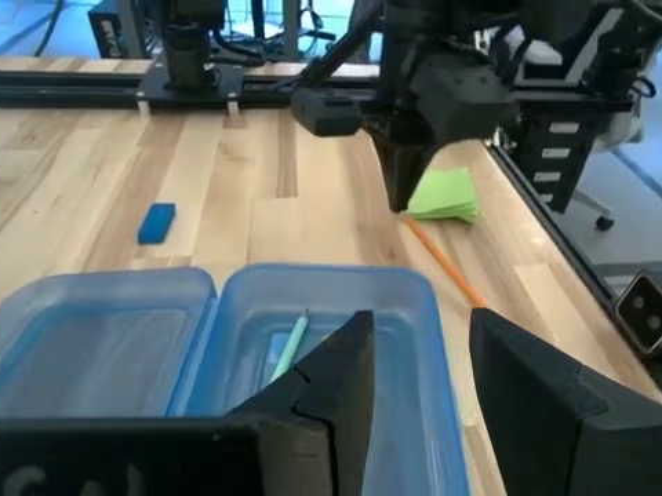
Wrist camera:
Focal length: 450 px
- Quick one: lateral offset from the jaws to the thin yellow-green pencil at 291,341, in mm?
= 71 left
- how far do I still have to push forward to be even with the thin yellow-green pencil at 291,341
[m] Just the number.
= 0.166
